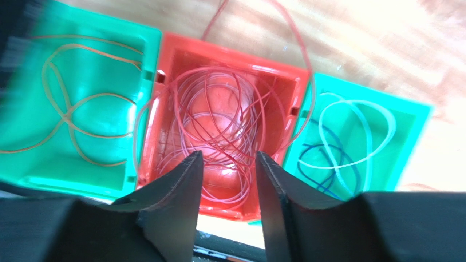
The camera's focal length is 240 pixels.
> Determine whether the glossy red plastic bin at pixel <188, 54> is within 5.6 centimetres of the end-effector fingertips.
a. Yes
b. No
b
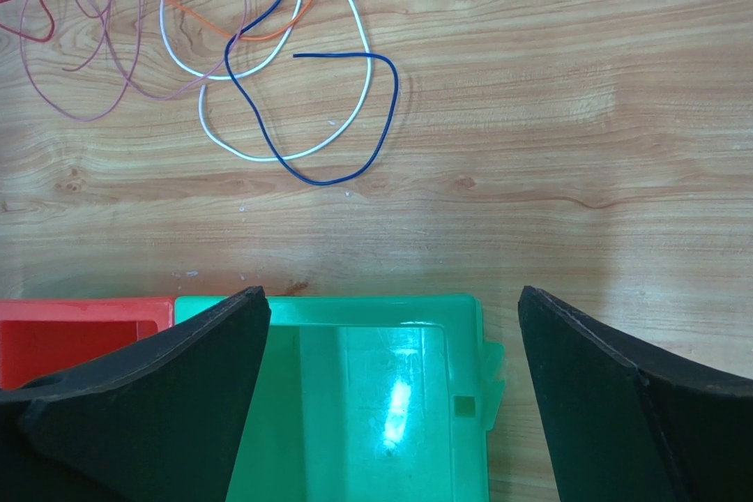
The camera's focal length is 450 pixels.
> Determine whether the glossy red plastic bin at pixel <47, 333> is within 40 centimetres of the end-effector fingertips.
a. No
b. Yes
b
